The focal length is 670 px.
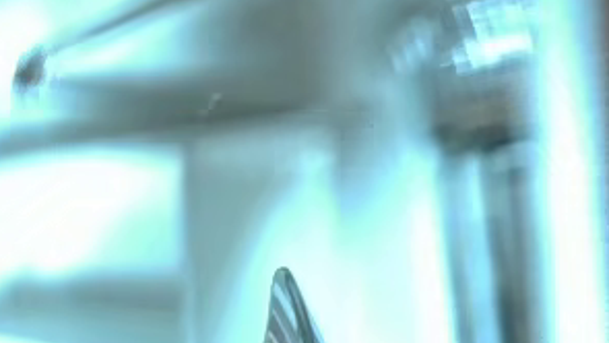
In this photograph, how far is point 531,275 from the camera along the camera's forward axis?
0.246 meters

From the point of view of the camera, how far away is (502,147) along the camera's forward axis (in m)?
0.252

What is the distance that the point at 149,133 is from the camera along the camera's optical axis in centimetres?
38.6

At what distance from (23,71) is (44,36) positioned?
0.034 metres

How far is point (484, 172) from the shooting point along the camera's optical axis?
25.7 cm

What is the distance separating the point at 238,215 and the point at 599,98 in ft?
0.551

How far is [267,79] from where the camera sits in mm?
329

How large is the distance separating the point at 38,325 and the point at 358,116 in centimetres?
26.2

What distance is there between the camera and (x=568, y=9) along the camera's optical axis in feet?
0.778

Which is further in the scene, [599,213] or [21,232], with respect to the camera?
[21,232]

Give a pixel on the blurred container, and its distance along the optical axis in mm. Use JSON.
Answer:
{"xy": [93, 193], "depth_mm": 419}

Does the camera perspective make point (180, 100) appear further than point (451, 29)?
Yes

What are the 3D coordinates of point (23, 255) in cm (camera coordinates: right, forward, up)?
(-19.2, 47.1, -5.7)

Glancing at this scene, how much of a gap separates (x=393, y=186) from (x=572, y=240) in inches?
3.01

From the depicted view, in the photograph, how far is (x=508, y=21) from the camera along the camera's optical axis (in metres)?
0.251

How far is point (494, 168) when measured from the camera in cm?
25.5

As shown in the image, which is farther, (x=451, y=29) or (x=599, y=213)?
(x=451, y=29)

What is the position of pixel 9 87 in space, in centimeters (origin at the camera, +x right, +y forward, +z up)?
(-20.8, 48.1, 5.9)
